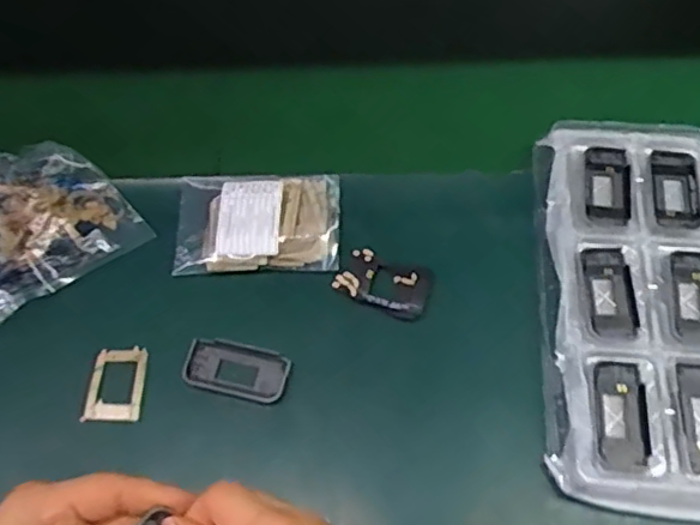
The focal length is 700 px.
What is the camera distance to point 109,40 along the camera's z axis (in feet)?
3.350

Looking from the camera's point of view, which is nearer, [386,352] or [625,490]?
[625,490]

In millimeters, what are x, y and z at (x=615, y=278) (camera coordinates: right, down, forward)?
(202, 12, 534)

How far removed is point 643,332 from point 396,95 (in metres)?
0.460

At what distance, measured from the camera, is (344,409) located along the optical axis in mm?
574

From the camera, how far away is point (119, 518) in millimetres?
364

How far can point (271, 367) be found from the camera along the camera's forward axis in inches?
20.79

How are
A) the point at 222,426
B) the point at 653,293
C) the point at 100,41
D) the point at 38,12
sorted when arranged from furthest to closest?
the point at 100,41
the point at 38,12
the point at 222,426
the point at 653,293

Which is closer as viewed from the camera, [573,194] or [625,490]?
[625,490]

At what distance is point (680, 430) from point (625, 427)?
35mm

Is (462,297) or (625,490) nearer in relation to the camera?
(625,490)

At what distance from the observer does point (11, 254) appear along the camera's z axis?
0.583 m

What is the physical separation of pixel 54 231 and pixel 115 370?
0.134 metres

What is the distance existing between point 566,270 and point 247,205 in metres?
0.257

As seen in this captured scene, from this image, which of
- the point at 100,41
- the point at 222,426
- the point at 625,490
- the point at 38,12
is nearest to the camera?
the point at 625,490

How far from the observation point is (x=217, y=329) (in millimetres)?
587

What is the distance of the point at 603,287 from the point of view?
0.532 metres

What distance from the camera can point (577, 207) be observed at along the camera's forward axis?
0.559 metres

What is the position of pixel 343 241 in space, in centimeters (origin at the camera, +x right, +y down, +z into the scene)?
(-0.5, -1.7, 56.4)

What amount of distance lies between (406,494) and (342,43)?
0.832 m

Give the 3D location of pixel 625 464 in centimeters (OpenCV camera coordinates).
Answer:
(18.5, 13.6, 47.2)

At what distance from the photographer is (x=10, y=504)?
1.123 ft

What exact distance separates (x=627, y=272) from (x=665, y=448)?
134 mm
